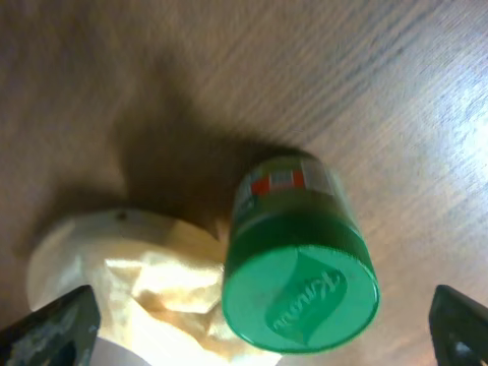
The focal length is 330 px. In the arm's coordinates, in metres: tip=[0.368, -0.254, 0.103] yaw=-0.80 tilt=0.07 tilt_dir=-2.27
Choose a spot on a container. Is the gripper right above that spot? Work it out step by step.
Container: at (301, 288)
Going straight down, the gripper lands at: (267, 222)
Error right in the image ≈ 0.013 m
Error up in the image ≈ -0.022 m
Image right, in the arm's axes = (cos(yaw), sin(yaw)) = (cos(-0.80), sin(-0.80)) = (0.697, -0.717)
Image up, in the arm's axes = (-sin(yaw), cos(yaw)) = (0.717, 0.697)
Move = error right · image right + error up · image up = 0.013 · (0.697, -0.717) + (-0.022) · (0.717, 0.697) = (-0.007, -0.025) m
New position = tip + move = (0.368, -0.254) + (-0.007, -0.025) = (0.361, -0.279) m
Length of the move = √((-0.007)² + (-0.025)²) = 0.026 m
Lined up (within 0.02 m)? 0.026 ≥ 0.02, so no
